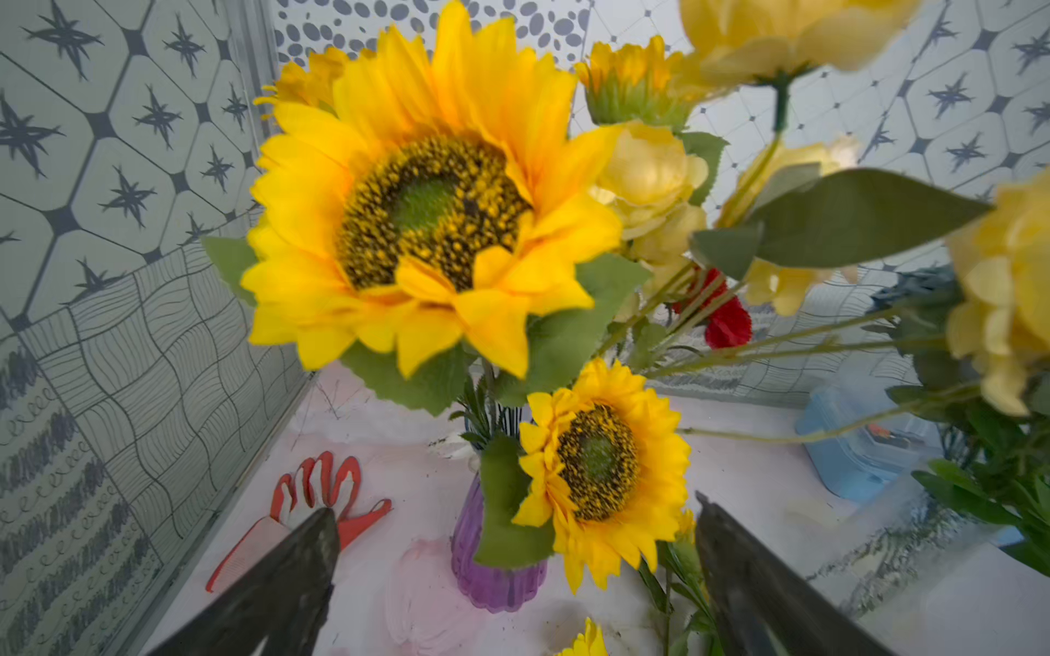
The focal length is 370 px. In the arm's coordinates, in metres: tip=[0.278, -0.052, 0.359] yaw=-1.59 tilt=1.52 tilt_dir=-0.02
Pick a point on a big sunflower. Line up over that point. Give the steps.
Big sunflower: pixel (424, 235)
Spot straight below the gripper: (518, 527)
Gap right in the picture ≈ -0.030 m
Gap up in the picture ≈ 0.027 m
Picture right, in the arm's axes = (cos(yaw), sin(yaw)) = (cos(-1.59), sin(-1.59)) = (-0.019, -1.000)
Picture up, in the arm's axes = (-sin(yaw), cos(yaw)) = (1.000, -0.019)
Move = gap right × picture right + gap up × picture up = -0.030 × (-0.019, -1.000) + 0.027 × (1.000, -0.019) = (0.028, 0.029) m
Goal = tip + move = (0.278, -0.052) + (0.028, 0.029) = (0.306, -0.023) m
Distance to move = √(0.028² + 0.029²) = 0.040 m
Lined up before moving (within 0.02 m)? 0.040 ≥ 0.02, so no
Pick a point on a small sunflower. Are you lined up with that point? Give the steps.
Small sunflower: pixel (607, 461)
Spot straight below the gripper: (518, 527)
Gap right in the picture ≈ 0.050 m
Gap up in the picture ≈ 0.065 m
Picture right, in the arm's axes = (cos(yaw), sin(yaw)) = (cos(-1.59), sin(-1.59)) = (-0.019, -1.000)
Picture up, in the arm's axes = (-sin(yaw), cos(yaw)) = (1.000, -0.019)
Move = gap right × picture right + gap up × picture up = 0.050 × (-0.019, -1.000) + 0.065 × (1.000, -0.019) = (0.064, -0.051) m
Goal = tip + move = (0.278, -0.052) + (0.064, -0.051) = (0.342, -0.103) m
Distance to move = √(0.064² + (-0.051)²) = 0.082 m
Lined up (within 0.02 m)? 0.082 ≥ 0.02, so no
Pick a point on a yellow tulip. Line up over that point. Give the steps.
Yellow tulip: pixel (752, 39)
Spot straight below the gripper: (518, 527)
Gap right in the picture ≈ 0.048 m
Gap up in the picture ≈ 0.059 m
Picture right, in the arm's axes = (cos(yaw), sin(yaw)) = (cos(-1.59), sin(-1.59)) = (-0.019, -1.000)
Picture up, in the arm's axes = (-sin(yaw), cos(yaw)) = (1.000, -0.019)
Move = gap right × picture right + gap up × picture up = 0.048 × (-0.019, -1.000) + 0.059 × (1.000, -0.019) = (0.058, -0.049) m
Goal = tip + move = (0.278, -0.052) + (0.058, -0.049) = (0.336, -0.101) m
Distance to move = √(0.058² + (-0.049)²) = 0.076 m
Lined up before moving (within 0.02 m)? 0.076 ≥ 0.02, so no
